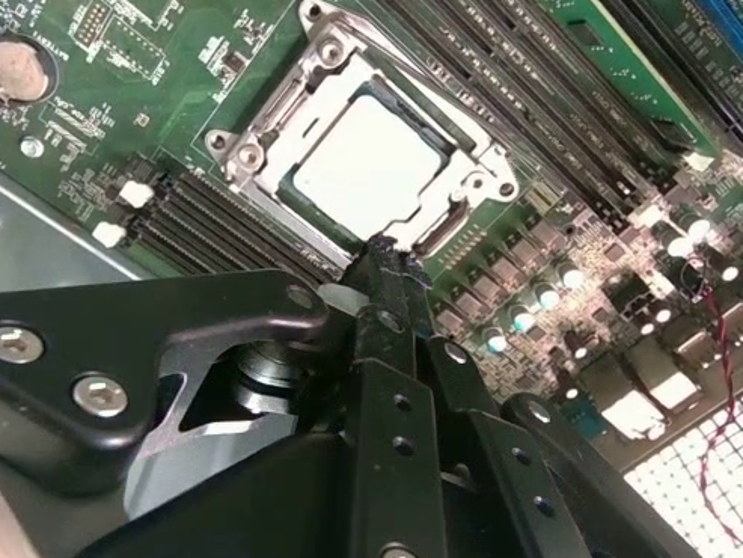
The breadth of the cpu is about 4.2 cm.
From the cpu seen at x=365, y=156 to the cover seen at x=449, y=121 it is 3.3 cm.
